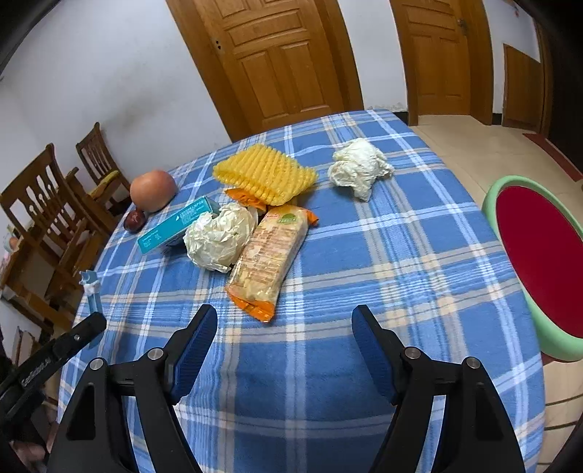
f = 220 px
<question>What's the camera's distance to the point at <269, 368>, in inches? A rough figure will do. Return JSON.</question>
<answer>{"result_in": 5}</answer>
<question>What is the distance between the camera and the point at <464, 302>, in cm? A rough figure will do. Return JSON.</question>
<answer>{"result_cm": 11}</answer>
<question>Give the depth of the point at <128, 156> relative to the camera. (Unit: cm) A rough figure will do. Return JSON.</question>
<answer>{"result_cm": 141}</answer>
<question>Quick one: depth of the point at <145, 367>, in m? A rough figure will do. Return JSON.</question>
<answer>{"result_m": 0.06}</answer>
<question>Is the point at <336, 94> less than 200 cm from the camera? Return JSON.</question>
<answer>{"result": true}</answer>
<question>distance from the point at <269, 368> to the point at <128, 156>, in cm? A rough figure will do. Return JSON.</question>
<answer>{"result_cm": 202}</answer>
